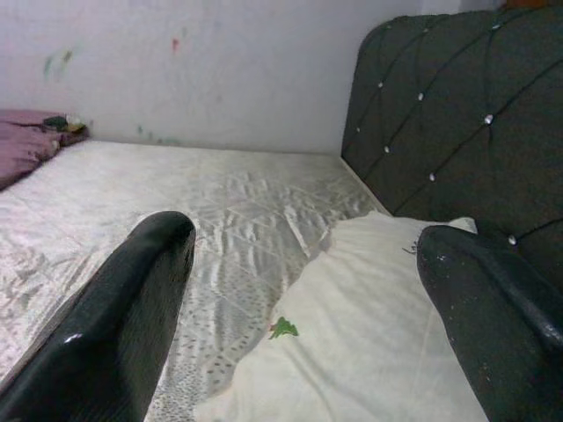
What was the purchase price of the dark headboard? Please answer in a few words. The photo cannot show that.
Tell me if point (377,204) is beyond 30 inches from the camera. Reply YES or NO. YES
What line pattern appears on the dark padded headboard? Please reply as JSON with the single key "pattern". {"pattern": "crossing diagonal lines"}
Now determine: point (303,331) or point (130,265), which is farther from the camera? point (303,331)
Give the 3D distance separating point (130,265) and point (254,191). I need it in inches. About 42.5 inches, straight-line.
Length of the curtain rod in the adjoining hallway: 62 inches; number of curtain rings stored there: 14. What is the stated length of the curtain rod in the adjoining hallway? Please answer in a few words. 62 inches
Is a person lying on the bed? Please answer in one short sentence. No, nobody is lying on the bed.
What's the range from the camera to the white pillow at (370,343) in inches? 16.4 inches, roughly.
